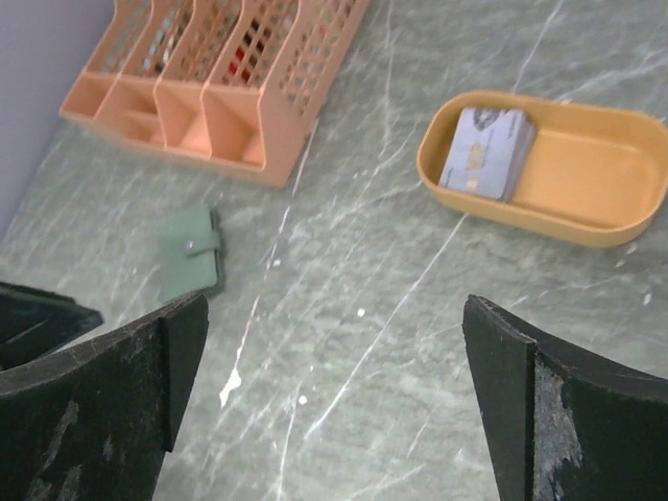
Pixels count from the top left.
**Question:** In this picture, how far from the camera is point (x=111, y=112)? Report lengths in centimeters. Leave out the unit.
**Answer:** 57.1

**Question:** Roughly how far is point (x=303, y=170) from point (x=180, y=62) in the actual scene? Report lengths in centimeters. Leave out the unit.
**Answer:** 28.3

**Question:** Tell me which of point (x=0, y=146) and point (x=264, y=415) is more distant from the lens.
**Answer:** point (x=0, y=146)

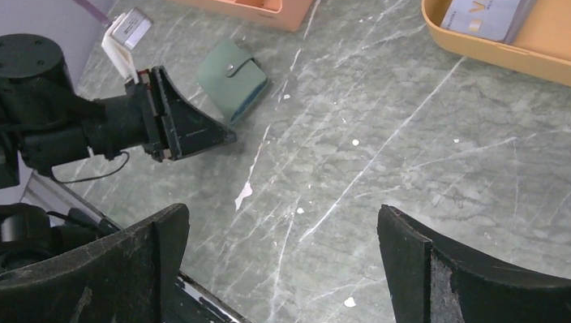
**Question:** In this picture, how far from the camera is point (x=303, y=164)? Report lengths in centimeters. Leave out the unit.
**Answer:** 39.7

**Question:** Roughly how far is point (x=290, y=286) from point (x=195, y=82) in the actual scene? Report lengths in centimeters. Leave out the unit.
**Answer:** 32.9

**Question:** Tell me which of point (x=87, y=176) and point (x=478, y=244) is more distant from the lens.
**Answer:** point (x=87, y=176)

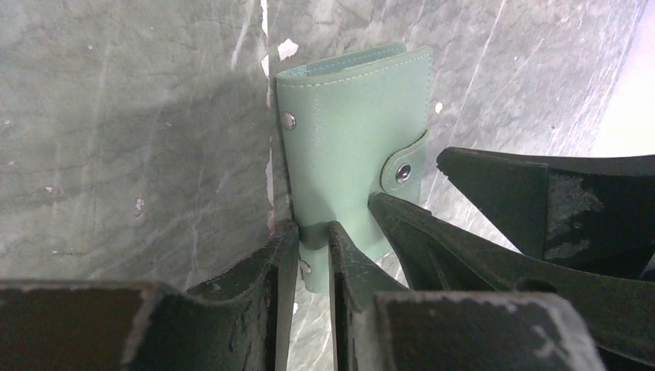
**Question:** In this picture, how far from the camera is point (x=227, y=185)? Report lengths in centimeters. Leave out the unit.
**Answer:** 12.4

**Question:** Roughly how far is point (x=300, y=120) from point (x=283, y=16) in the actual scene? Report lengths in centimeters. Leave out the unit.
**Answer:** 3.6

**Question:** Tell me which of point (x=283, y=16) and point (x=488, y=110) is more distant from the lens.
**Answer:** point (x=488, y=110)

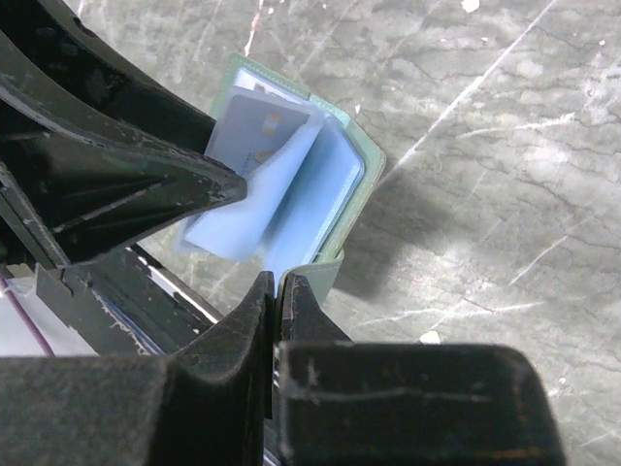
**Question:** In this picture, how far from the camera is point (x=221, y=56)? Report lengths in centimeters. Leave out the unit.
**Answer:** 26.5

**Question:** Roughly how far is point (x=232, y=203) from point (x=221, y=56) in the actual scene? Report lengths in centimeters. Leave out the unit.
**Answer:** 12.5

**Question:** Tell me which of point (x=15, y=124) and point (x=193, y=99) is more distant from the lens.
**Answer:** point (x=193, y=99)

